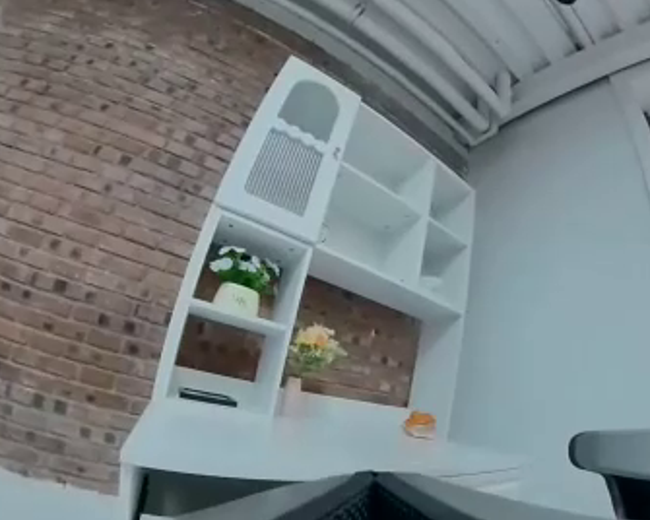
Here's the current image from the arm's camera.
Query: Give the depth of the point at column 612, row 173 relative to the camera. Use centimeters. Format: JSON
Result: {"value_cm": 102.0}
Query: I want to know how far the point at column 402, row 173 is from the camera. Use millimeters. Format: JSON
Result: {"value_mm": 1360}
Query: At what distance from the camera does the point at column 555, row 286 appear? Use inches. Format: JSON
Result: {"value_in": 42.1}
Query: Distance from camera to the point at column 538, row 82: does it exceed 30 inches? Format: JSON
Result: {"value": true}
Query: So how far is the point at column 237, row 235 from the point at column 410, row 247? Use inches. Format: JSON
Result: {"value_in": 25.0}
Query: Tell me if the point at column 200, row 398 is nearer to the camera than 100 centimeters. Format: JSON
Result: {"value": true}
